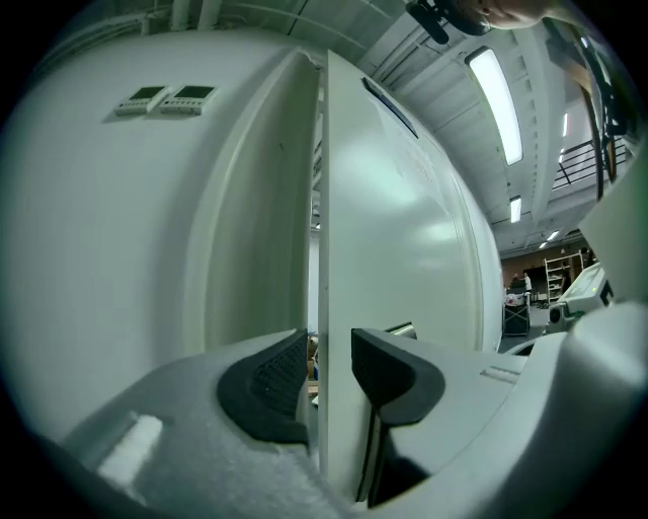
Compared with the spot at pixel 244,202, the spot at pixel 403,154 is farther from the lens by 0.131 metres.
